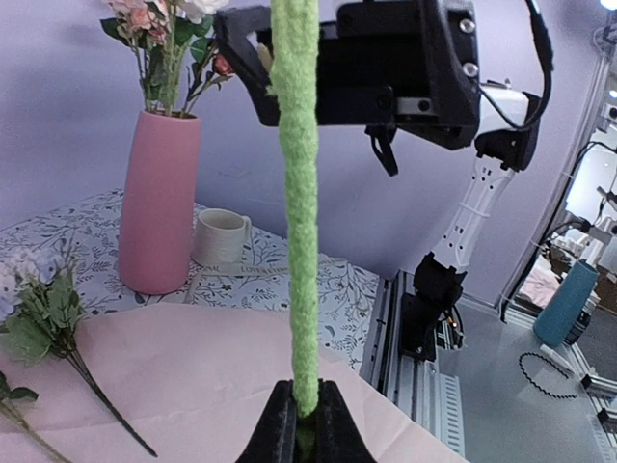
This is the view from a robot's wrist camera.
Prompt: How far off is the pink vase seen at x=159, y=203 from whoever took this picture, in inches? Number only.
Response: 16.2

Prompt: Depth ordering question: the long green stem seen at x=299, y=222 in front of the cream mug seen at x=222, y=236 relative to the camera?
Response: yes

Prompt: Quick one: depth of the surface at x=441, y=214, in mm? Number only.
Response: 726

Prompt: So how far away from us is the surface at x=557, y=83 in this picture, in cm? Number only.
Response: 54.1

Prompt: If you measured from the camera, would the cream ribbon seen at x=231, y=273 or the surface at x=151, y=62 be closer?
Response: surface at x=151, y=62

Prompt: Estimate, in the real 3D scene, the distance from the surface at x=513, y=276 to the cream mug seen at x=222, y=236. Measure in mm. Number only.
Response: 692

